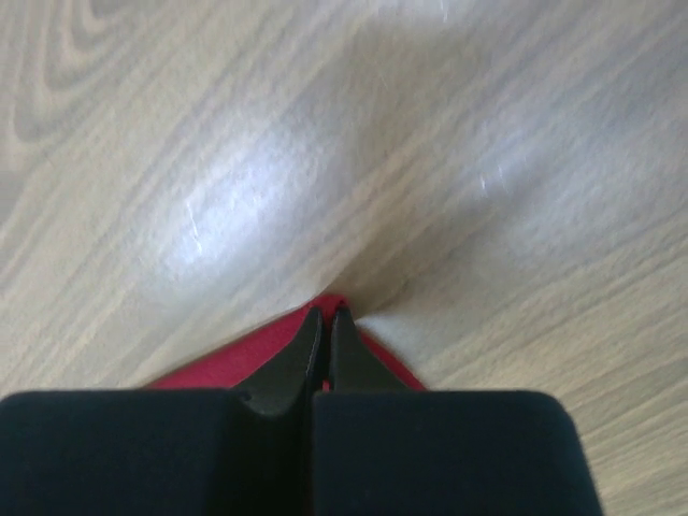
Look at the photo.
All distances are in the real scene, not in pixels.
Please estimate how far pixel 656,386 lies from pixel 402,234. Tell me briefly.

distance from pixel 656,386 to pixel 402,234 is roughly 10.7 centimeters

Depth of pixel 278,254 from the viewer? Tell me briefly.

Pixel 278,254 sits 14.6 centimeters from the camera.

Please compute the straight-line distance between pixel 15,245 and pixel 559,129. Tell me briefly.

The 3D distance between pixel 15,245 and pixel 559,129 comes to 19.3 centimeters.

